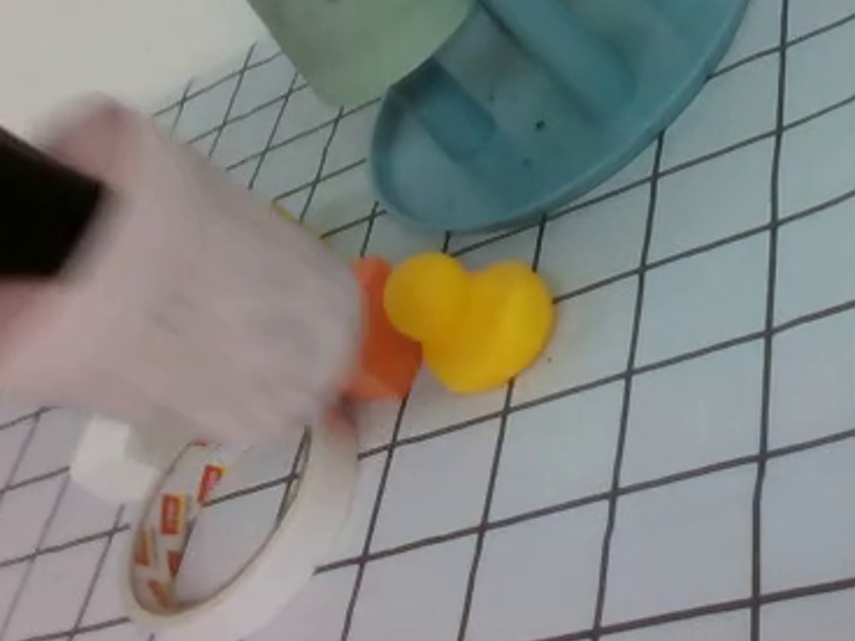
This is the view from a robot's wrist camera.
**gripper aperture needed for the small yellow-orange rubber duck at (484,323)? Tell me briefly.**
It measures about 0.045 meters.

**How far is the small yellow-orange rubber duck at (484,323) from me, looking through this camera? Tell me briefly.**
It's 0.390 meters away.

